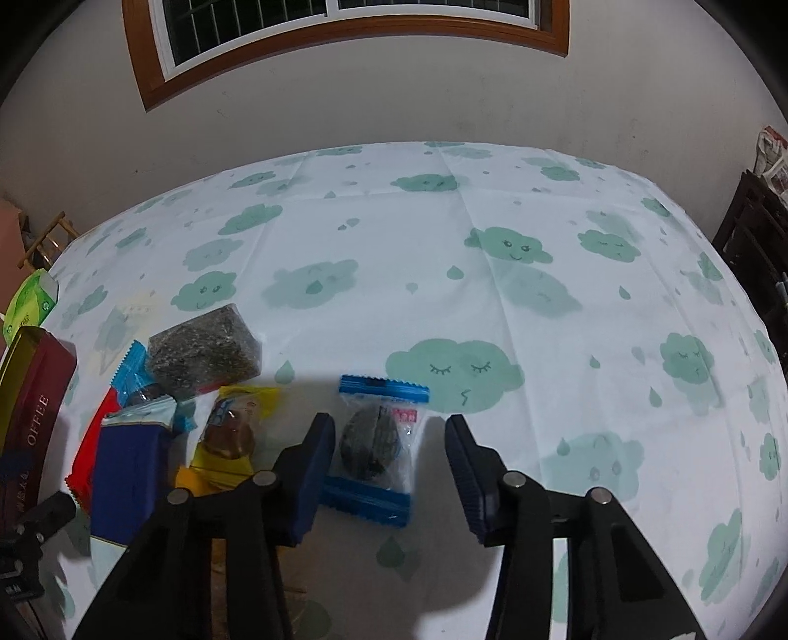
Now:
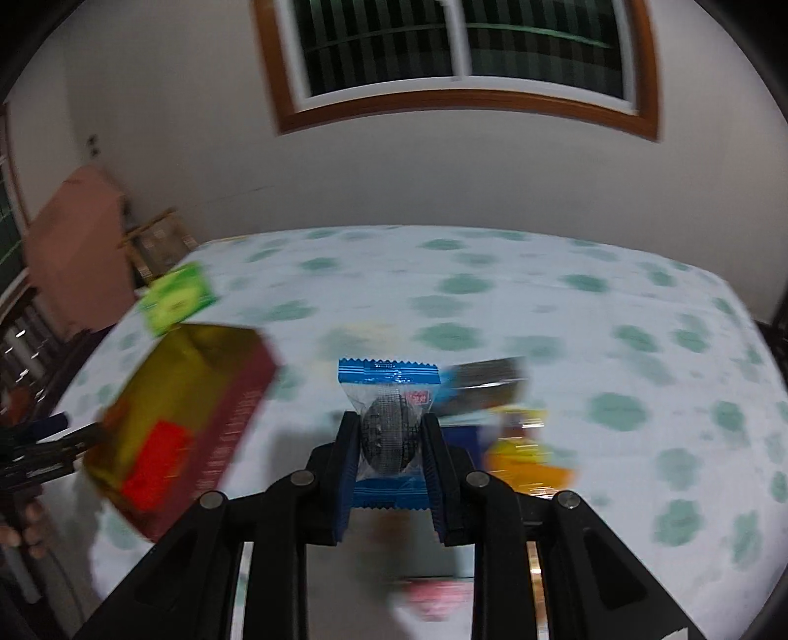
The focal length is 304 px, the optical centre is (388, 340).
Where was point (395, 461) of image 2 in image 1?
moved
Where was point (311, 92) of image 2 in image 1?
[175, 61]
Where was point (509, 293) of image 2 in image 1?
[302, 215]
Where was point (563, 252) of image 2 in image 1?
[407, 155]
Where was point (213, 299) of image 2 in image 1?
[53, 305]
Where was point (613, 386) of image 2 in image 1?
[446, 327]
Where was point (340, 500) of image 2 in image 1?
on the gripper
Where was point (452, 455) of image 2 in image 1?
on the gripper
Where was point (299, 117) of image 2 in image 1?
[164, 89]
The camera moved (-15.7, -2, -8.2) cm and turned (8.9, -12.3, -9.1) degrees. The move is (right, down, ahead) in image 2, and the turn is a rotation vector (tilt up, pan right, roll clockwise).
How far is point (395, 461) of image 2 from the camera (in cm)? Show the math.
Match in image 1: it moved, so can't triangulate
Estimated depth ≈ 10.3 cm
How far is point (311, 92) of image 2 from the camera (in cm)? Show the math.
Match in image 1: (175, 61)
Lens distortion: too large to triangulate
Estimated depth ≈ 91.6 cm
